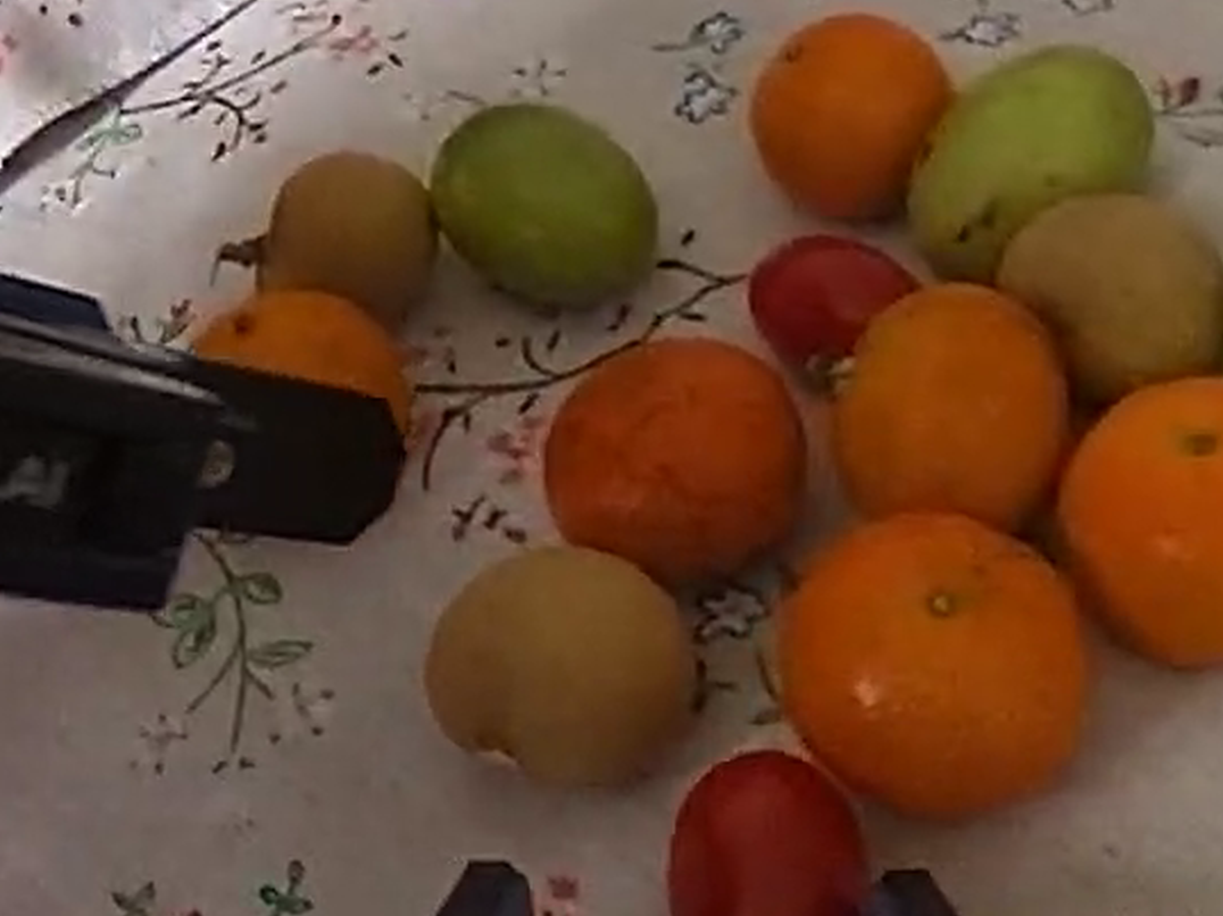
For the red cherry tomato @ (769, 842) to reach the orange @ (933, 667), which vertical direction in the image does it need to move? Return JSON. Answer: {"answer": "up"}
Is the orange @ (933, 667) narrow enough for the fingers, given they open to 3 inches? Return JSON. Answer: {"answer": true}
Toward which side of the image, left or right, must the orange @ (933, 667) move to be horizontally centred? Return JSON. Answer: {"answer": "left"}
